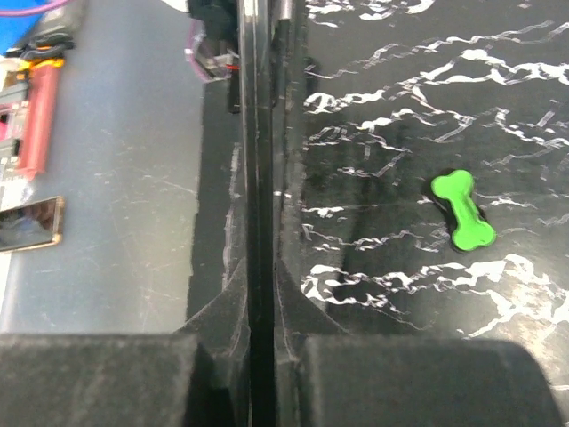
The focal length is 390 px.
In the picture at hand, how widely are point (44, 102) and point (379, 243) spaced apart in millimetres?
637

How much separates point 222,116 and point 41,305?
40.9 centimetres

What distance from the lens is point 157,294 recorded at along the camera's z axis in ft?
1.628

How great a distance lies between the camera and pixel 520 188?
0.360 m

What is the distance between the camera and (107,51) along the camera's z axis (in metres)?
0.650

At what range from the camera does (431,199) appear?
38.8 centimetres

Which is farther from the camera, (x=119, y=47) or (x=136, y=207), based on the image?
(x=119, y=47)

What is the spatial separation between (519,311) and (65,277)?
589mm

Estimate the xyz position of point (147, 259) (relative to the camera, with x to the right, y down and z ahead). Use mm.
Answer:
(-187, 62, 516)

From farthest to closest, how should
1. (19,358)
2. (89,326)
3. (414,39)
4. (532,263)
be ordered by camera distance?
1. (89,326)
2. (414,39)
3. (532,263)
4. (19,358)

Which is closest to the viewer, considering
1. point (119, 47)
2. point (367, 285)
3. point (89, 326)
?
point (367, 285)

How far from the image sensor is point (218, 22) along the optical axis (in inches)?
16.50

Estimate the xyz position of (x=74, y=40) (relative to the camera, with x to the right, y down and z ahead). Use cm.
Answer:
(-39.0, -32.0, 69.6)

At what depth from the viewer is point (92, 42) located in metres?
0.673

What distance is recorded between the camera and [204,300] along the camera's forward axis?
0.466 meters

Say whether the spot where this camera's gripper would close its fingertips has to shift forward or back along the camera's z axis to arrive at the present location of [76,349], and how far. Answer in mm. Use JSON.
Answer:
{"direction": "back", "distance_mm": 116}

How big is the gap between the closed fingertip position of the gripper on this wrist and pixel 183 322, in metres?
0.361

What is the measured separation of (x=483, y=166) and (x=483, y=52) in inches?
4.83

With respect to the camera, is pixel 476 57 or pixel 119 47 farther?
pixel 119 47

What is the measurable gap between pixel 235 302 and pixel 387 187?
1.103 ft

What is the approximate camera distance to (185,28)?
58.5cm

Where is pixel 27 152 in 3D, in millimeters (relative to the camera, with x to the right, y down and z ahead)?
(-448, -106, 649)

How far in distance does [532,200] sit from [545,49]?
150 millimetres

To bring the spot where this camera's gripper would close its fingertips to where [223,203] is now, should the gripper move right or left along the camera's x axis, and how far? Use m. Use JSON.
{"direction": "left", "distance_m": 0.064}

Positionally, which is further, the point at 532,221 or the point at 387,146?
the point at 387,146

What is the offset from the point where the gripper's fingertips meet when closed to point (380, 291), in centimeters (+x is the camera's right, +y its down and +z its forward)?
(10.9, 5.9, 24.1)

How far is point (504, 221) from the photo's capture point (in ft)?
1.179
